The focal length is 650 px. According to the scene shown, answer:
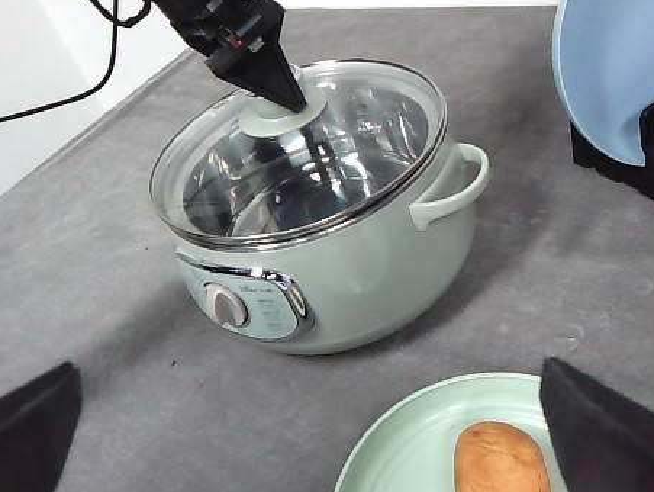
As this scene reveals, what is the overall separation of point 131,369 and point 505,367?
0.323 m

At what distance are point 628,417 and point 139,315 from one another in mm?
584

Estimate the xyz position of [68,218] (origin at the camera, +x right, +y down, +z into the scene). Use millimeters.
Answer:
(-321, -34, 810)

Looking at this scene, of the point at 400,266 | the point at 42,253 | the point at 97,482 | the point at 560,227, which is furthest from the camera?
the point at 42,253

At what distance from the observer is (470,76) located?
76.7 centimetres

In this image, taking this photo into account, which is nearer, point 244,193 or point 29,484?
point 29,484

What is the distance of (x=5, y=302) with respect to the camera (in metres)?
0.721

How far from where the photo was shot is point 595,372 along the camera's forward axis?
0.452m

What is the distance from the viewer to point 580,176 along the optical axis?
59.1 centimetres

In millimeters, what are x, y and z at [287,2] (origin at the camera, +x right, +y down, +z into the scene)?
(-66, -409, 1089)

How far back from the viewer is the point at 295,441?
48.2 cm

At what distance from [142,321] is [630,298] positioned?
42.3 cm

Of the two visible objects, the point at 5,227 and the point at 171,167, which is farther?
the point at 5,227

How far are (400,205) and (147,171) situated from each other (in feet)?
1.598

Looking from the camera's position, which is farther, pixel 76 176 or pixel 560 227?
pixel 76 176

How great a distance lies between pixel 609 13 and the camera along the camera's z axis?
52.7cm

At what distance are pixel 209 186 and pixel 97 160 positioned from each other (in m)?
0.401

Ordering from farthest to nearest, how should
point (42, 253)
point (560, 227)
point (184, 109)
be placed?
point (184, 109) > point (42, 253) > point (560, 227)

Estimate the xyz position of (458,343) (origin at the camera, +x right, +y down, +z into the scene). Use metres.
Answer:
(0.100, 0.073, 0.502)

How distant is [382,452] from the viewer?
1.434 feet

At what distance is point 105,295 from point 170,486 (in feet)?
0.837

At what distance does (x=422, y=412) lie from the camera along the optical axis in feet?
1.463

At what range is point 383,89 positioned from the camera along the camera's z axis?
55.7 cm
